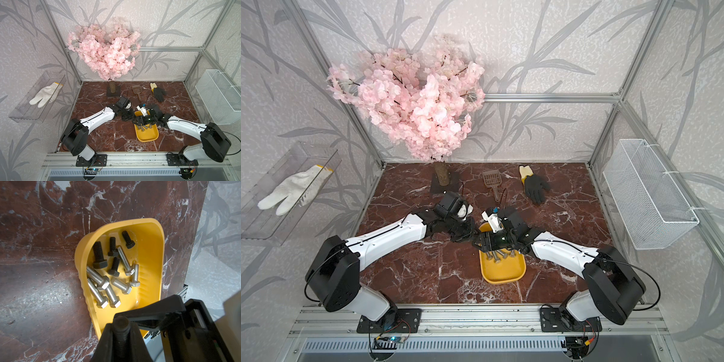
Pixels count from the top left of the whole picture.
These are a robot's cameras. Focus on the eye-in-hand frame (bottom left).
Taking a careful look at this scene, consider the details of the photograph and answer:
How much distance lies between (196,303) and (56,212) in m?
0.200

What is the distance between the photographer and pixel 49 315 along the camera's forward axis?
0.159m

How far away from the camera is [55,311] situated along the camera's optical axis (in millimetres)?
163

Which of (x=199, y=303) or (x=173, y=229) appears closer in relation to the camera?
(x=199, y=303)

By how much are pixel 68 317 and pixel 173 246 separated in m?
0.379

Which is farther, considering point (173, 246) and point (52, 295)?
point (173, 246)

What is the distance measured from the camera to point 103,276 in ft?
0.629

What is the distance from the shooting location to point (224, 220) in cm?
45.3

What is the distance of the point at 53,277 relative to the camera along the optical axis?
149 mm

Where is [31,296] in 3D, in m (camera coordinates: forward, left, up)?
(0.138, 0.120, -0.032)

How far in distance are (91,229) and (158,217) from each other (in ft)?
0.624

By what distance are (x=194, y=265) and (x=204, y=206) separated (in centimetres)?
27.8

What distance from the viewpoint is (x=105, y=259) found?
0.178m

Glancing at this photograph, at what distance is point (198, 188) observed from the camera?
1.234 ft

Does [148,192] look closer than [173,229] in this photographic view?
Yes

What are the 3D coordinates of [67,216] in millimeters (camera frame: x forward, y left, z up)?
(140, 73, 71)

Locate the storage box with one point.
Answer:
(162,243)

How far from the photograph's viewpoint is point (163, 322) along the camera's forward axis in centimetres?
12.5
